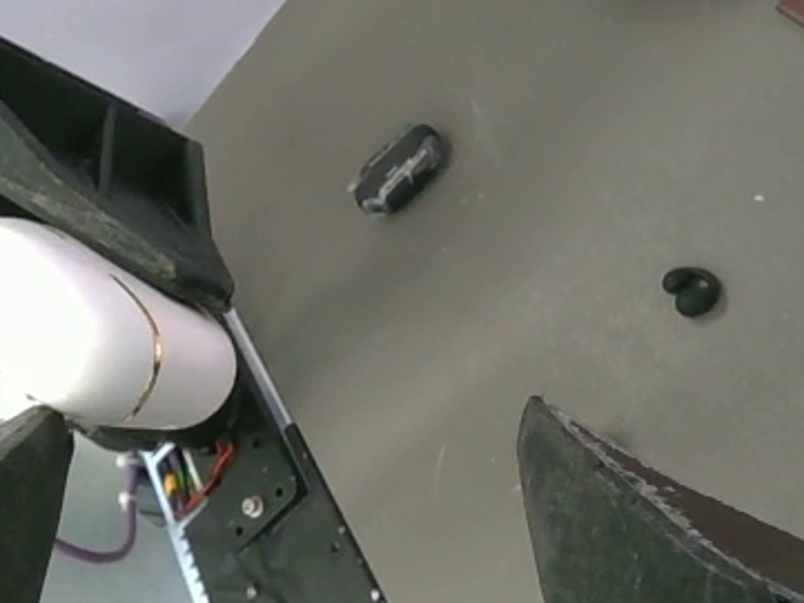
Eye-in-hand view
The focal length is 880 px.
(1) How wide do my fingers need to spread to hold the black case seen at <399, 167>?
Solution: It measures about 0.037 m.
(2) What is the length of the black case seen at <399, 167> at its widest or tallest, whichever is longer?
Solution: I make the black case seen at <399, 167> about 0.067 m.
